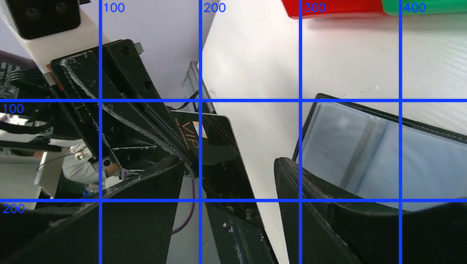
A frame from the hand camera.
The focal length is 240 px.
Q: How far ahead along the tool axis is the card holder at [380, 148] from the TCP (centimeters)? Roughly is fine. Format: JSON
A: {"value_cm": 3}
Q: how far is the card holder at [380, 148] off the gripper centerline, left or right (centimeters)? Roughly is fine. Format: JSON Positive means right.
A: {"right_cm": 12}
